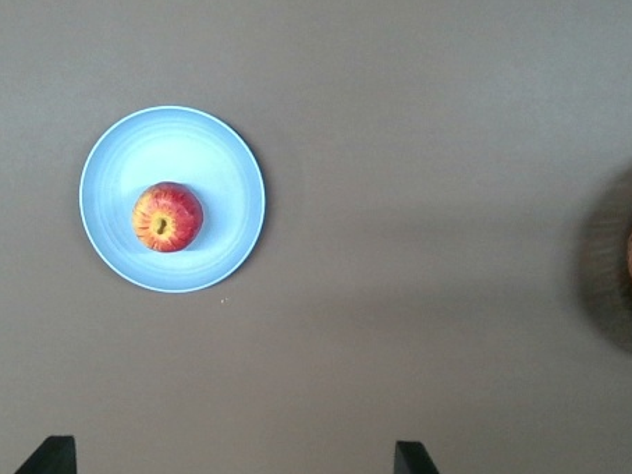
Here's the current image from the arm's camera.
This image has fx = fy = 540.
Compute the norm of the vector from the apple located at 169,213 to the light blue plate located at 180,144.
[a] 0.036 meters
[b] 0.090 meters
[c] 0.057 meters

b

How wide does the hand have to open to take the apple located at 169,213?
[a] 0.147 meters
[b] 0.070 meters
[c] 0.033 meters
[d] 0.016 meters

b

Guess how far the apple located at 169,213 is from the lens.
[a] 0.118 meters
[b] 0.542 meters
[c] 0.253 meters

b

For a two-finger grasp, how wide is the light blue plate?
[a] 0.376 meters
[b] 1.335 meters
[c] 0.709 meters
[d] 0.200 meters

d

